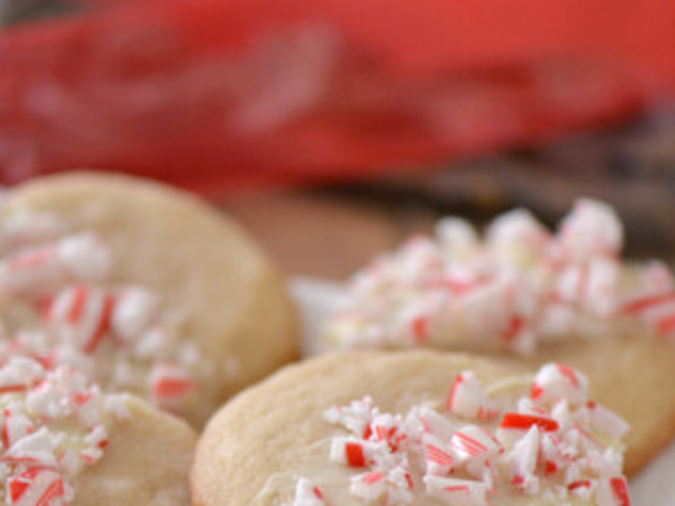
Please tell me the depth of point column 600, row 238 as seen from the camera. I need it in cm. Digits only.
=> 35.7
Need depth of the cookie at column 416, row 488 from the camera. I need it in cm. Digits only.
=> 27.7
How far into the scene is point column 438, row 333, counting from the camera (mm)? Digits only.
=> 340
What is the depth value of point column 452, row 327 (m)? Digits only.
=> 0.340
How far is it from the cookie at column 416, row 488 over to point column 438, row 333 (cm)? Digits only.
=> 6.9
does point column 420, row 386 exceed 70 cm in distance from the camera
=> No
